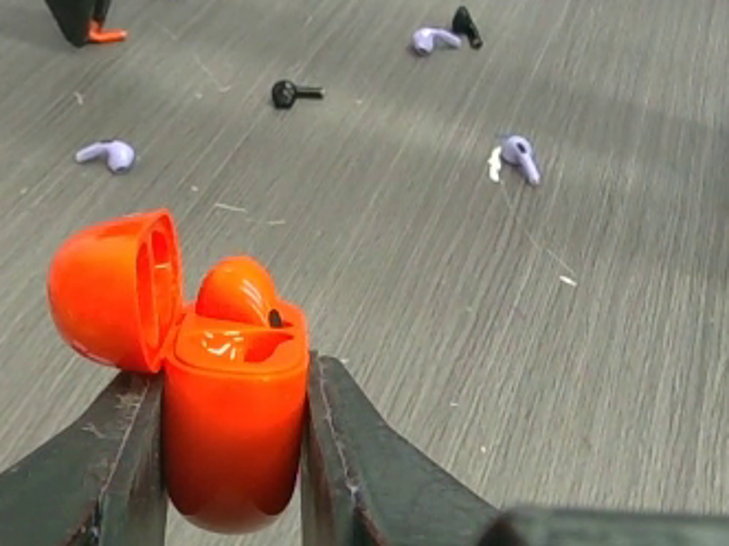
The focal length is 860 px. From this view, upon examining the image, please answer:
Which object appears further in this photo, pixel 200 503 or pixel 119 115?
pixel 119 115

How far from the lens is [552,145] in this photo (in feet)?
1.659

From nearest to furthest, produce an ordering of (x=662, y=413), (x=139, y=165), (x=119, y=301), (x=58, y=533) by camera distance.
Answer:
1. (x=58, y=533)
2. (x=119, y=301)
3. (x=662, y=413)
4. (x=139, y=165)

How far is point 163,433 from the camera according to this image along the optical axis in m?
0.120

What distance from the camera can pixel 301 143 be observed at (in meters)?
0.486

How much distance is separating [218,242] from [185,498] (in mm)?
311

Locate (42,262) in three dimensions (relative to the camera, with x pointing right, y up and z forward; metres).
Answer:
(-0.157, 0.005, 0.403)

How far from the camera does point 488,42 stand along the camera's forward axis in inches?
22.92

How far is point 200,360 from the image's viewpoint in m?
0.116

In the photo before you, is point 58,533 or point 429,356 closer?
point 58,533

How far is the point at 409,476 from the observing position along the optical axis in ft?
0.304

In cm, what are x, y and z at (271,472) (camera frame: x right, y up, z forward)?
(-1.3, -2.8, 11.8)

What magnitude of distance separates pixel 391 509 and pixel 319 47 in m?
0.510

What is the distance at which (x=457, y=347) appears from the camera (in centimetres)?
39.2

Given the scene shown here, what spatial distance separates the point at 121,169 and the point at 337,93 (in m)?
0.144

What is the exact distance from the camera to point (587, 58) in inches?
22.73

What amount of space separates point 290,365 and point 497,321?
0.297 m

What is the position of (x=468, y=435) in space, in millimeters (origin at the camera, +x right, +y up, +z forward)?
(41, -66, 359)

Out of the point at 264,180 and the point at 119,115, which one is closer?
the point at 264,180

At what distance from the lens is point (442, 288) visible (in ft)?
1.370

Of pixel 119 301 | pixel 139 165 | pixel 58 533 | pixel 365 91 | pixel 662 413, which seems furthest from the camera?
pixel 365 91

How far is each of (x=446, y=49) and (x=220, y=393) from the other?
49.1cm

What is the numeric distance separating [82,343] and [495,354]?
29.1cm
